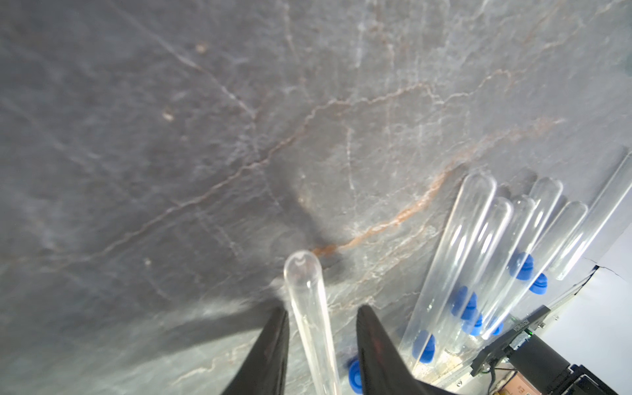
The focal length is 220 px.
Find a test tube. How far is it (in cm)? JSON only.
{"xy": [303, 270], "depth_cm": 8.6}
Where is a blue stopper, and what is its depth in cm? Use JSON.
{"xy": [538, 288], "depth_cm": 24.4}
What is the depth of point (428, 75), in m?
0.073
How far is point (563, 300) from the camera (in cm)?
47.0
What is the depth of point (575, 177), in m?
0.174
